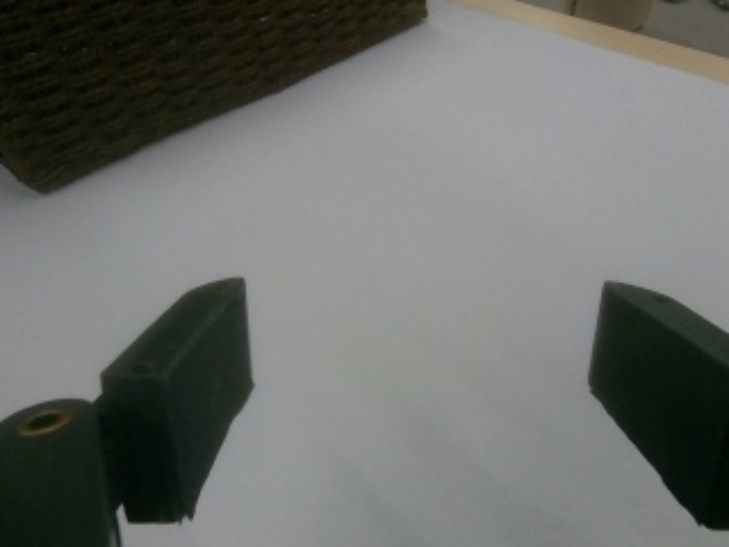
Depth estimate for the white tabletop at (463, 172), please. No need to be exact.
Roughly 12 inches.
